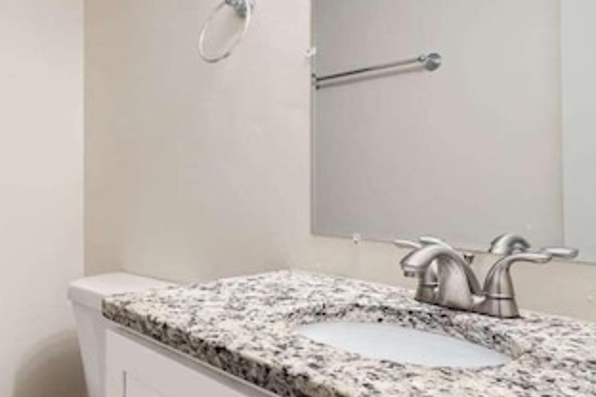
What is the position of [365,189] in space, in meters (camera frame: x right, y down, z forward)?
(0.12, -0.02, 1.03)

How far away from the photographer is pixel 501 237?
2.87ft

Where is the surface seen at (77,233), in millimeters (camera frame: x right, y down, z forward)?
(-845, 132, 1759)

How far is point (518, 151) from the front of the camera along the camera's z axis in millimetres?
873

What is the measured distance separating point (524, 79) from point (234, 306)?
23.2 inches

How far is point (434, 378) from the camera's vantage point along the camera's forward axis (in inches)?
20.9

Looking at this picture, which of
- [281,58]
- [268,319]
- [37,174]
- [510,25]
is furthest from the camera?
[37,174]

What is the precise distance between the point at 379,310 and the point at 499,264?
0.63 ft

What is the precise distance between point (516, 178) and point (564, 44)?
0.70 ft

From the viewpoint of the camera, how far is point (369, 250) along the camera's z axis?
1019mm

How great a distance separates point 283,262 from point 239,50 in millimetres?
541

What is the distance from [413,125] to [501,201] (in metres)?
0.21

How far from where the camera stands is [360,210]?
103 centimetres

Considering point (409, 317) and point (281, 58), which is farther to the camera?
point (281, 58)

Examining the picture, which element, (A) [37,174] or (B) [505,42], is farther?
(A) [37,174]

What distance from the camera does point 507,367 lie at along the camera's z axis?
59 centimetres

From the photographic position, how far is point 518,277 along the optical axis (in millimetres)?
866

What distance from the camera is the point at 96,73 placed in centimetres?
170

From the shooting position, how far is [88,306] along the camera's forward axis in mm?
1339

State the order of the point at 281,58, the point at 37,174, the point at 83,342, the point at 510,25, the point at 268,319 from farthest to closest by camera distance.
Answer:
the point at 37,174 > the point at 83,342 > the point at 281,58 > the point at 510,25 > the point at 268,319

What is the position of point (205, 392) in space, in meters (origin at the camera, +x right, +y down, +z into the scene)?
(-0.12, 0.24, 0.60)

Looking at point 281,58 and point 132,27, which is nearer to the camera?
point 281,58

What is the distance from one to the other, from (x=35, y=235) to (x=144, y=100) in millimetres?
645
